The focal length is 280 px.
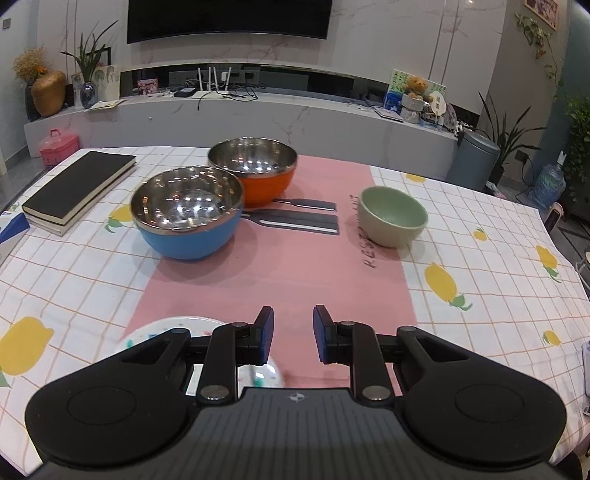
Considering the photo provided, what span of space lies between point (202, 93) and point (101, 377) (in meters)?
1.61

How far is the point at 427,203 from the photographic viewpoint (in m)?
0.46

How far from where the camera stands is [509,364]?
8.85 inches

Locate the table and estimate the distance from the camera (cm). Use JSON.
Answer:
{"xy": [479, 266], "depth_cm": 34.8}

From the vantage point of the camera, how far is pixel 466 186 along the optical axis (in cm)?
134.5

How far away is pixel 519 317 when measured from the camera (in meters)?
0.28

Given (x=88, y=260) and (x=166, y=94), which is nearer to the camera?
(x=88, y=260)

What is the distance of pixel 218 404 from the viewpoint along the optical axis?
2.20 inches

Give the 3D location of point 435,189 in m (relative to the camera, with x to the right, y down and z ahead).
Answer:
(0.289, -0.119, 0.512)

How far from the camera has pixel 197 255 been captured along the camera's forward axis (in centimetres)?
26.7

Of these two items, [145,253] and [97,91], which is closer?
[145,253]

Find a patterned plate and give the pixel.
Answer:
(165, 326)

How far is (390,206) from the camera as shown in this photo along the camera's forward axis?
372 mm

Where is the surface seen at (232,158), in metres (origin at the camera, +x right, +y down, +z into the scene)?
(-0.092, -0.128, 0.383)

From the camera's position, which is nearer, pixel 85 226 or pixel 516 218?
pixel 85 226

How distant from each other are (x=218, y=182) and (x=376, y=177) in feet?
1.05

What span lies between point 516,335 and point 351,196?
12.96 inches

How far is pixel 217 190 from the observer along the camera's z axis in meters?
0.31

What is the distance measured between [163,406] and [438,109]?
1828 mm
